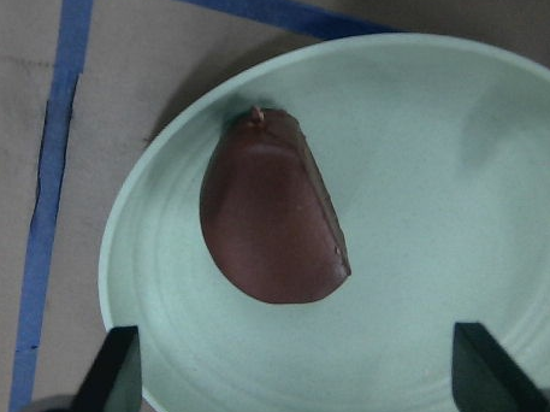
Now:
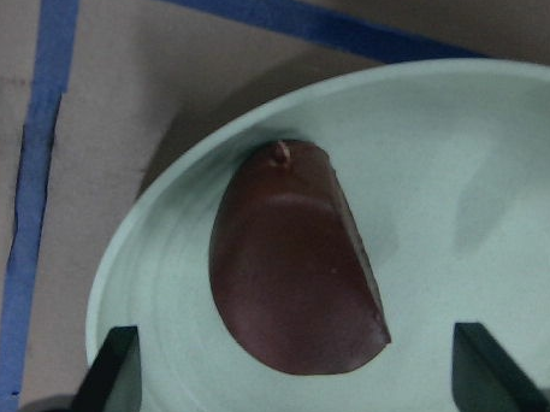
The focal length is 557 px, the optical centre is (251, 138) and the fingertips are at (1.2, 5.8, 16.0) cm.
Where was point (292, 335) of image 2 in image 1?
[270, 268]
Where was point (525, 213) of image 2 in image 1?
[467, 173]
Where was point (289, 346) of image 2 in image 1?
[267, 277]
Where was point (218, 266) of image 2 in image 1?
[207, 212]
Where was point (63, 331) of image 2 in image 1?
[77, 287]
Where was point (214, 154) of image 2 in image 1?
[203, 119]
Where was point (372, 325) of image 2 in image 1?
[334, 258]
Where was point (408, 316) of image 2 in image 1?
[370, 260]
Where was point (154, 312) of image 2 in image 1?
[156, 264]
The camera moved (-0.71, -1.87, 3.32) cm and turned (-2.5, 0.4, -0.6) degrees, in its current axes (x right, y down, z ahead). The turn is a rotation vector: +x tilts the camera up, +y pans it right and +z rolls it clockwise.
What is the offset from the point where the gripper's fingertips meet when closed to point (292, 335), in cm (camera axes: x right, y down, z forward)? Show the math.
Match in image 1: (270, 268)
Lens distortion: small
Corrected for the turn = (270, 268) rotated by (2.5, -0.4, 0.6) degrees = (265, 243)
Shift in y = 243 − 335 = -92 px
Pixels from centre = 243 − 138 = 105 px
Depth = (focal length × move down − pixels from centre × move ahead) / shift = (557 × (-1.87) − 105 × 3.32) / (-92) = (-1041.59 − 348.6) / (-92) = -1390.19 / (-92) = 15.1 cm
Right of the camera = (x − centre x) × depth / focal length = (292 − 251) × 15.1 / 557 = 1.1 cm
Down from the camera = (y − centre y) × depth / focal length = (335 − 138) × 15.1 / 557 = 5.3 cm
Offset = (right, down, depth) − fingertips = (1.1, 5.3, 15.1) − (1.2, 5.8, 16.0) = (-0.1, -0.5, -0.9) cm
Would the fingertips close on that exact spot? yes
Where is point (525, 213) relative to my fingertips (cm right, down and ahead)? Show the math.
Match in image 1: (467, 173)
Lens distortion: small
Corrected for the turn = (467, 173) rotated by (2.5, -0.4, 0.6) degrees = (462, 151)
Shift in x = 462 − 525 = -63 px
Pixels from centre = 462 − 251 = 211 px
Depth = (focal length × move right − pixels from centre × move ahead) / shift = (557 × (-0.71) − 211 × 3.32) / (-63) = (-395.47 − 700.52) / (-63) = -1095.99 / (-63) = 17.4 cm
Right of the camera = (x − centre x) × depth / focal length = (525 − 251) × 17.4 / 557 = 8.6 cm
Down from the camera = (y − centre y) × depth / focal length = (213 − 138) × 17.4 / 557 = 2.3 cm
Offset = (right, down, depth) − fingertips = (8.6, 2.3, 17.4) − (1.2, 5.8, 16.0) = (7.4, -3.5, 1.4) cm
Would the fingertips close on that exact spot? no
